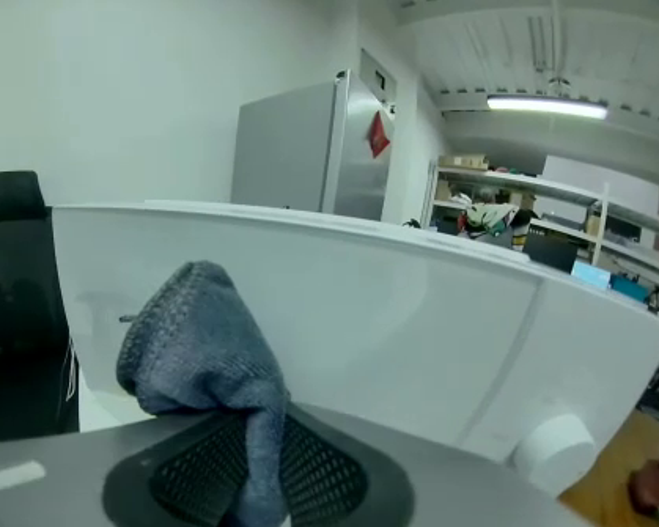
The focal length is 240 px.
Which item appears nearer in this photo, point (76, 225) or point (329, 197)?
point (76, 225)

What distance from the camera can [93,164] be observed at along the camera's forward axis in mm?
609

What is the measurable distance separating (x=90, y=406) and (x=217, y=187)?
1.086 metres

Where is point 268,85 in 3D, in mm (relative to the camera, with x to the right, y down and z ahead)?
(-283, -986, 1126)

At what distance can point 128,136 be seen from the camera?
2.264 ft

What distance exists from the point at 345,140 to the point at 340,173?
0.359ft

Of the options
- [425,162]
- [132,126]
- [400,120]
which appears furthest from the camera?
[425,162]

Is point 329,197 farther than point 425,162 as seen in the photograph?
No

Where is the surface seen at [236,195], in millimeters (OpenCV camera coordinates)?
(-411, -318, 1010)

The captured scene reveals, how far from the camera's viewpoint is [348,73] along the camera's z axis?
0.694 metres

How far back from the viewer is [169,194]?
88.6 cm

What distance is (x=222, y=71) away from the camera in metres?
0.919

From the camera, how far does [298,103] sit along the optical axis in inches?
31.64

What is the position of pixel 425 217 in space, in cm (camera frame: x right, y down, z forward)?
(123.3, -58.3, 306.7)

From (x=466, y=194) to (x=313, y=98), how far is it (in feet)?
9.658

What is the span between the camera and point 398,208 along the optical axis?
81.52 inches

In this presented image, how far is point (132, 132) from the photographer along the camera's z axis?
701mm

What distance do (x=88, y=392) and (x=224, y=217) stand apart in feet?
1.120

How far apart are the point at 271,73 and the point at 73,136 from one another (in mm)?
1041

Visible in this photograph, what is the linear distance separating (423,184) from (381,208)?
6.975 ft

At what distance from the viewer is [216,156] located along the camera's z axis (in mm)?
1015

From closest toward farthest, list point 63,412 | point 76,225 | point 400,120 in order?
point 76,225
point 63,412
point 400,120
